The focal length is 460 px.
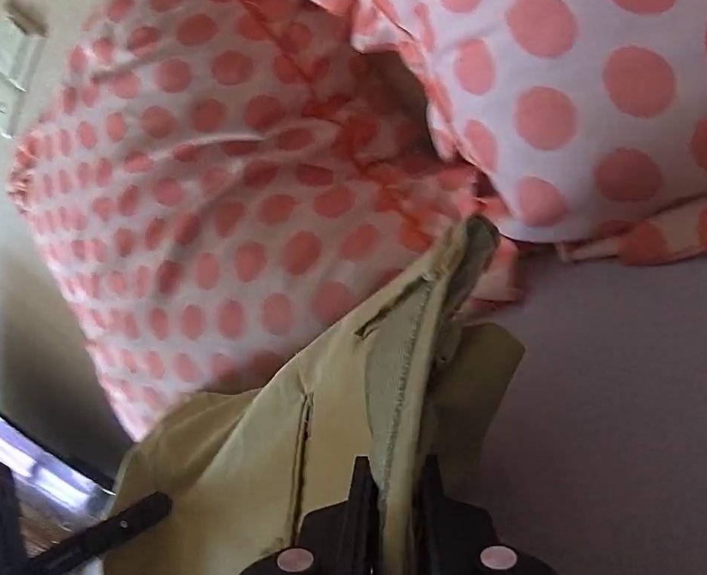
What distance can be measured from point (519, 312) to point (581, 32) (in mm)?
133

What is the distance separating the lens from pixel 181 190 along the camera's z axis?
33.6cm

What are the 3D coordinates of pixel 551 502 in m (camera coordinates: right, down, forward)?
(0.068, 0.073, 0.135)

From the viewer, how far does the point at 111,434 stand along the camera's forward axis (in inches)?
35.77

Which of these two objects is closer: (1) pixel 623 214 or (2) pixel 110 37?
(1) pixel 623 214

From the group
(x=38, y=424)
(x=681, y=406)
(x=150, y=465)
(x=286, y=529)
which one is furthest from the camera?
(x=38, y=424)

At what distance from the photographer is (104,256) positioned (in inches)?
15.14

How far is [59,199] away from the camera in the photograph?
0.396m

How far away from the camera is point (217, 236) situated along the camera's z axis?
1.078 feet

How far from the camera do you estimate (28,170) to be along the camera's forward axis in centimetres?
48.2

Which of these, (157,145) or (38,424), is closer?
(157,145)

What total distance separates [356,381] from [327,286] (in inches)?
4.51

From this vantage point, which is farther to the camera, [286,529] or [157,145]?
[157,145]

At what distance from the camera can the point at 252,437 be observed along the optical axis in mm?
231

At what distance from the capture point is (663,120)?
132mm

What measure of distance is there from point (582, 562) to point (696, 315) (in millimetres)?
98

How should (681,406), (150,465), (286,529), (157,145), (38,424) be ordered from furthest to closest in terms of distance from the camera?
(38,424), (157,145), (150,465), (286,529), (681,406)

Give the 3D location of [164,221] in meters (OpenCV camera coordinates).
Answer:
(-0.151, -0.056, 0.346)

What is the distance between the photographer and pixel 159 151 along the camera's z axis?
1.062 ft

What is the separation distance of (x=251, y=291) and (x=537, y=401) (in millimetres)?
203

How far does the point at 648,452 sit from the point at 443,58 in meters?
0.187

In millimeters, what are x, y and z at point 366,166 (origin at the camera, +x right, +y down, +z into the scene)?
(8, -89, 333)

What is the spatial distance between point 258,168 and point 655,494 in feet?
1.008
